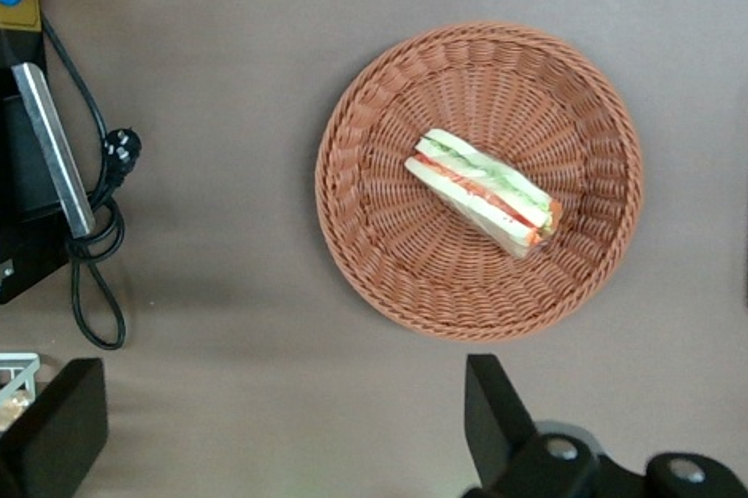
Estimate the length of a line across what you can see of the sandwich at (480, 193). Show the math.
Real size ≈ 5.5 cm
Endpoints: (464, 215), (504, 164)
Apparent size = √((504 − 464)² + (215 − 164)²) = 65 px
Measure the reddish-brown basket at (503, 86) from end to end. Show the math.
Real size ≈ 29.0 cm
Endpoints: (317, 181), (642, 181)
Apparent size = 642 − 317 = 325 px
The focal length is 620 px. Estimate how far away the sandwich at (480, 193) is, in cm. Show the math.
Depth = focal length × real size ÷ apparent size = 620 × 5.5 ÷ 65 = 52.5 cm
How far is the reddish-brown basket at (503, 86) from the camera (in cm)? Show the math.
Depth = focal length × real size ÷ apparent size = 620 × 29.0 ÷ 325 = 55.3 cm
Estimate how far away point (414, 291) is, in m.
0.59
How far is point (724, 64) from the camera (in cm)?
58.6
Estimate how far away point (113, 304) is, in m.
0.63
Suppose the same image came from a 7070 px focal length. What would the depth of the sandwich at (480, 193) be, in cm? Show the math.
Depth = focal length × real size ÷ apparent size = 7070 × 5.5 ÷ 65 = 598.2 cm
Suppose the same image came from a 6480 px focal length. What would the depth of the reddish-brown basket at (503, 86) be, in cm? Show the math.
Depth = focal length × real size ÷ apparent size = 6480 × 29.0 ÷ 325 = 578.2 cm
